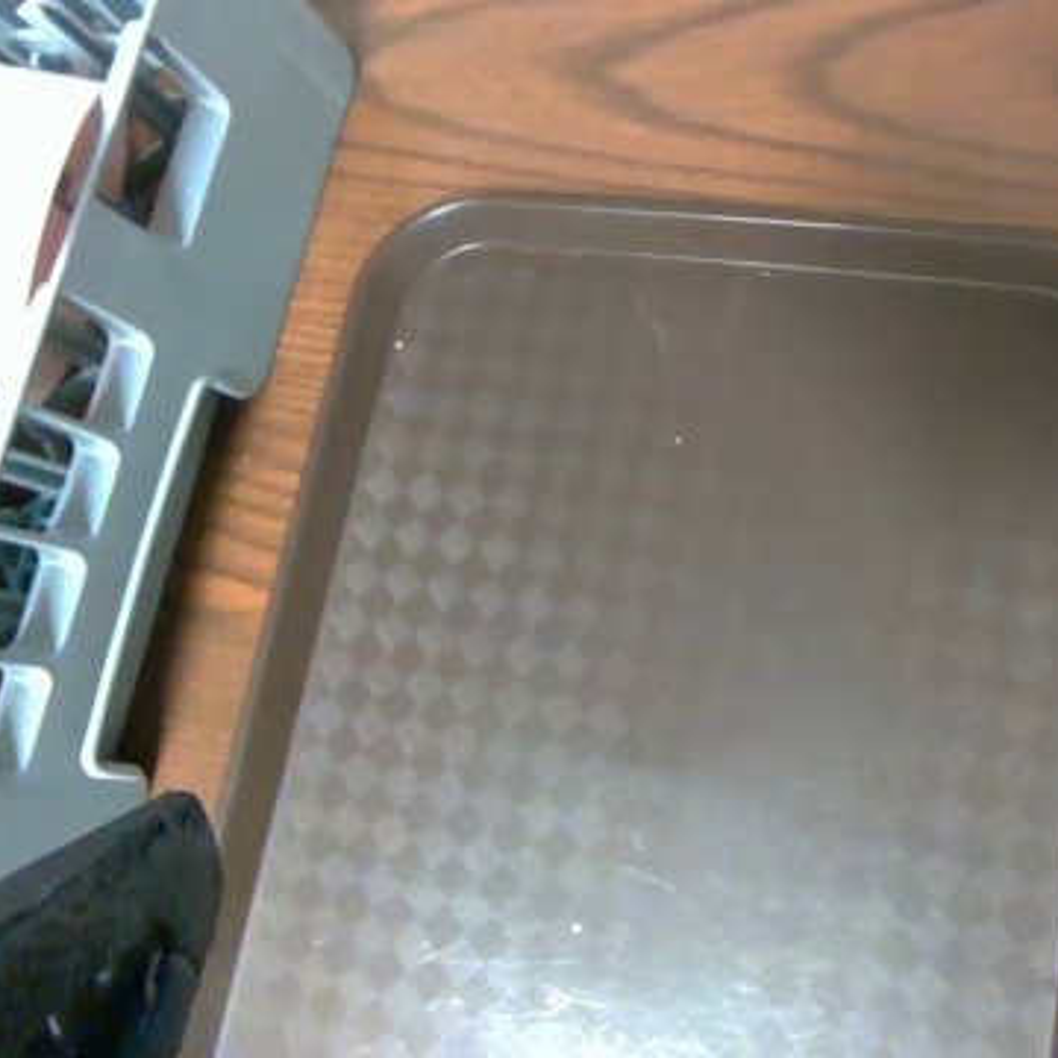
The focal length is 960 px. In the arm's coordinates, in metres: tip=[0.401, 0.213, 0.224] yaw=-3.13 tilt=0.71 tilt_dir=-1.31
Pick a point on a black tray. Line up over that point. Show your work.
Black tray: pixel (692, 797)
Where the gripper would land: (818, 804)
Error right in the picture ≈ -0.042 m
Error up in the picture ≈ 0.001 m
Picture right, in the arm's axes = (cos(yaw), sin(yaw)) = (cos(-3.13), sin(-3.13)) = (-1.000, -0.012)
Picture up, in the arm's axes = (-sin(yaw), cos(yaw)) = (0.012, -1.000)
Move = error right × picture right + error up × picture up = -0.042 × (-1.000, -0.012) + 0.001 × (0.012, -1.000) = (0.042, 0.000) m
Target = tip + move = (0.401, 0.213) + (0.042, 0.000) = (0.443, 0.213) m
Distance to move = √(0.042² + 0.000²) = 0.042 m
Already lined up (within 0.02 m)? 0.042 ≥ 0.02, so no
